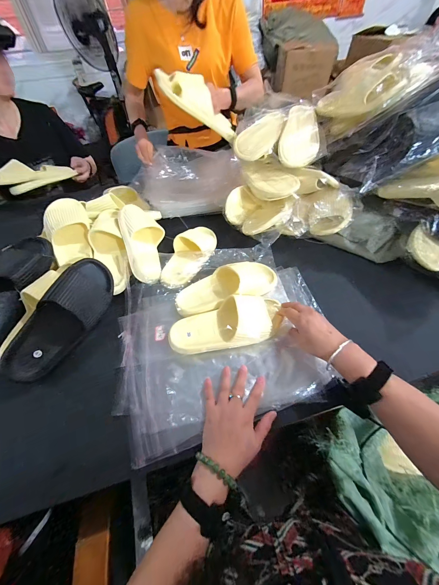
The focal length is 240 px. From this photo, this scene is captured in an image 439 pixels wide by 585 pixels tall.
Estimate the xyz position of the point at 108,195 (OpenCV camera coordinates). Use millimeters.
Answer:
(-328, -286, 695)

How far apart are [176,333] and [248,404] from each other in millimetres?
197

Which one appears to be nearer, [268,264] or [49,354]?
[49,354]

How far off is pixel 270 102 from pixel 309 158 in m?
0.28

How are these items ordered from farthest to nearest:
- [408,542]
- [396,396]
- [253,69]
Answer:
[253,69] > [408,542] > [396,396]

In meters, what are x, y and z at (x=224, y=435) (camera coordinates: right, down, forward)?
(0.008, 0.225, 0.371)

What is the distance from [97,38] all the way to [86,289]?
2438 mm

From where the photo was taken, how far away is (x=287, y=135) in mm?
656

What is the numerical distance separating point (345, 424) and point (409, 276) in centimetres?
38.2

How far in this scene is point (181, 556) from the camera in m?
0.29

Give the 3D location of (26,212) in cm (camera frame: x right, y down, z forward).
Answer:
(-75.6, -31.2, 92.1)

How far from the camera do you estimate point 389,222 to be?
0.61m

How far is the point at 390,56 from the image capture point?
1.945ft

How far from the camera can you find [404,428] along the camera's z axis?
0.33 meters

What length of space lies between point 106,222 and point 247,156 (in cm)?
43.5

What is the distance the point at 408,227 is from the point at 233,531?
0.77 m

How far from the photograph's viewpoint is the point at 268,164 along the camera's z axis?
66.3 centimetres

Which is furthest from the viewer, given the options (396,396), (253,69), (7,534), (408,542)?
(253,69)

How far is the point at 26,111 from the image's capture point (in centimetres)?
94.5

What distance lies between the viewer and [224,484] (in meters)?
0.34

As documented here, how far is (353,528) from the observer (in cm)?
44.5

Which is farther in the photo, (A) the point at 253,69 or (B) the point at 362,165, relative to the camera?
(A) the point at 253,69

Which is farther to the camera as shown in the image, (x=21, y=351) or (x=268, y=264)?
(x=268, y=264)
